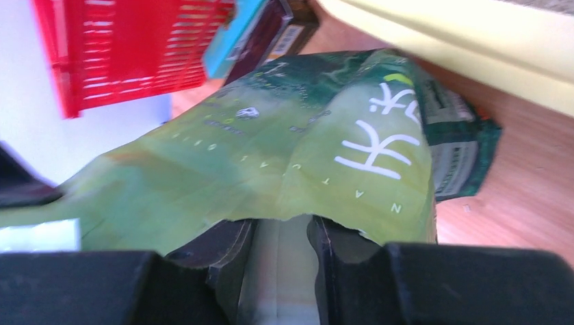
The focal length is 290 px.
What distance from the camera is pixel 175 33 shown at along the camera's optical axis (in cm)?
39.1

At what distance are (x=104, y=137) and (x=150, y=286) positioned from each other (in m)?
0.858

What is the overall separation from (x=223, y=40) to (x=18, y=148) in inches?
22.89

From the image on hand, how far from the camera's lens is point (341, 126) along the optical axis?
134 millimetres

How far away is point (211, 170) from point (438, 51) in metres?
0.144

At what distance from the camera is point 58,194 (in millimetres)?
146

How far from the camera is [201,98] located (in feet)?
1.995

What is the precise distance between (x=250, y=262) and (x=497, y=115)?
22.6 cm

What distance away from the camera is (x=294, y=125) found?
172 mm

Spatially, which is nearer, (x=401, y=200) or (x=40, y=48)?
(x=401, y=200)

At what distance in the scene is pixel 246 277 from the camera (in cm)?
9.3

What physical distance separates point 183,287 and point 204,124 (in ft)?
0.493

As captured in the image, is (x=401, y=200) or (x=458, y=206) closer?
(x=401, y=200)

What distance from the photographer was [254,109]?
194 millimetres

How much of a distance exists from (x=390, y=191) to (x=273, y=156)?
0.065 metres

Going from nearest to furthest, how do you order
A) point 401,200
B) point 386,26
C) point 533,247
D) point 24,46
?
point 401,200
point 386,26
point 533,247
point 24,46

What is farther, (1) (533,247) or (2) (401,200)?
(1) (533,247)

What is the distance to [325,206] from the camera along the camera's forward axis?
0.104 metres

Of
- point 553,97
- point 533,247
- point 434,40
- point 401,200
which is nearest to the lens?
point 401,200

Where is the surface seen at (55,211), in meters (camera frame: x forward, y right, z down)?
(0.136, -0.110, 0.023)

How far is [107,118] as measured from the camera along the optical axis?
738 mm

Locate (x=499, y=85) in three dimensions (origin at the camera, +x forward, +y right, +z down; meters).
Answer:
(0.152, 0.110, -0.040)

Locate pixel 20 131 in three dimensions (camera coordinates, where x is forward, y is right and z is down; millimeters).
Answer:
(636, -589, -70)
